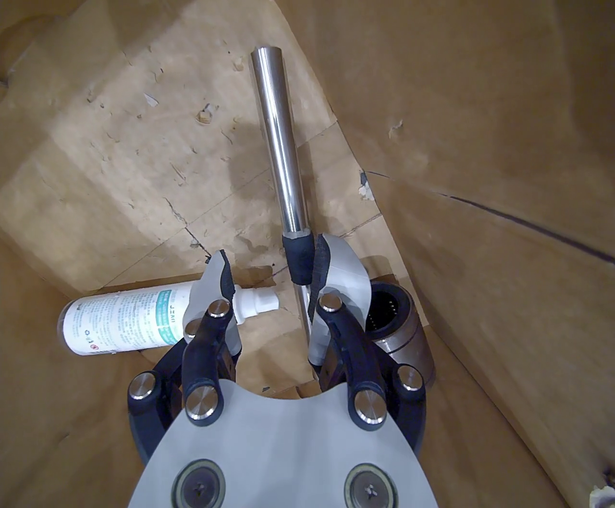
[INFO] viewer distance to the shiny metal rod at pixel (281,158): 0.114 meters
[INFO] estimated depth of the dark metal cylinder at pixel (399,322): 0.137 meters
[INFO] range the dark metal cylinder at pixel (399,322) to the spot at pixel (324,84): 0.137 meters
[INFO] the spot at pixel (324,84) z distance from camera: 0.110 meters
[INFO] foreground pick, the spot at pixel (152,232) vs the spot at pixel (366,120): the spot at pixel (366,120)
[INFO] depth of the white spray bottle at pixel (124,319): 0.137 meters
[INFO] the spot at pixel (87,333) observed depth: 0.138 meters
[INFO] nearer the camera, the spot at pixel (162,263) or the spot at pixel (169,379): the spot at pixel (169,379)
